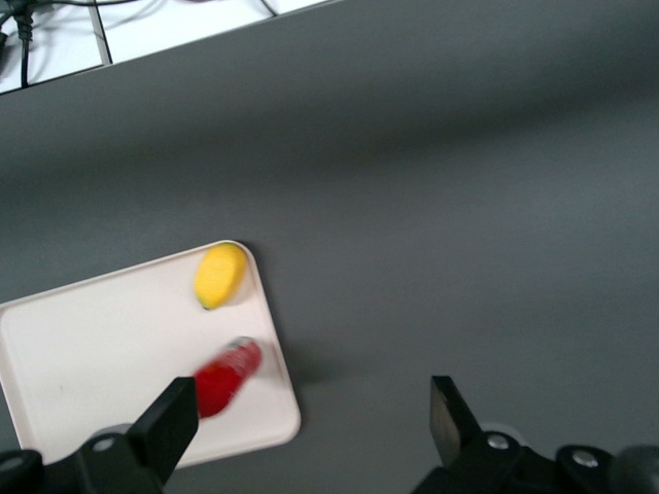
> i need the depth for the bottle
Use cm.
38.6 centimeters.
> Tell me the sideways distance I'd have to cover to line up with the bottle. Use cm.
Left 10.0 centimeters.
